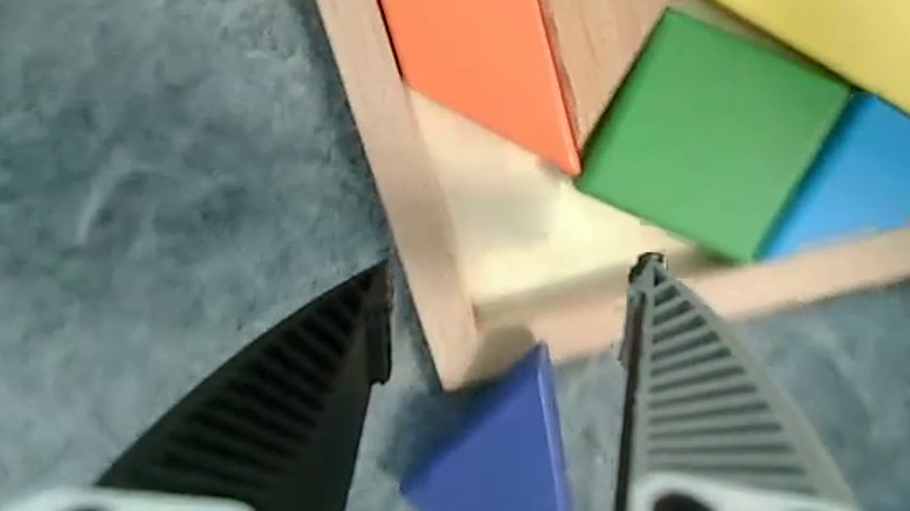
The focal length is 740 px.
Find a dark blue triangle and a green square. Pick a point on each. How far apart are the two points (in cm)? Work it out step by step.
Dark blue triangle: at (492, 487), depth ≈ 14.9 cm
Green square: at (716, 124), depth ≈ 13.1 cm
Gap across the image ≈ 8.1 cm
Depth gap = 14.9 − 13.1 = 1.8 cm
Distance = √(gap across the image² + depth gap²) = √(8.1² + 1.8²) = 8.3 cm
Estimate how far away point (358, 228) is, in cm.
14.8
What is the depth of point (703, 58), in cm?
12.8
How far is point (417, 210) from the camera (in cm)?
13.8
